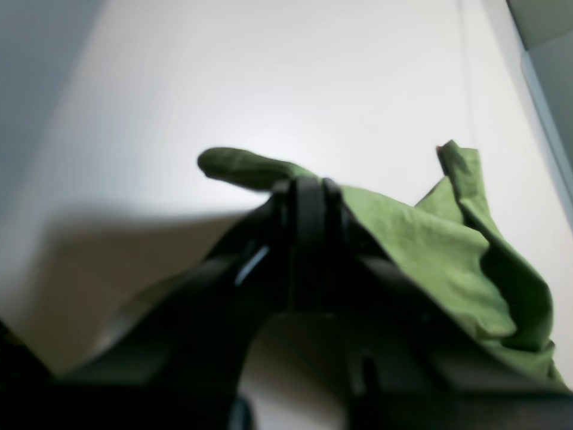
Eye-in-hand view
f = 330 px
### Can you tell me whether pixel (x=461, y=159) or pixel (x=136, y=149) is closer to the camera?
Pixel (x=136, y=149).

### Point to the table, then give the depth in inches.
(x=298, y=78), 10 in

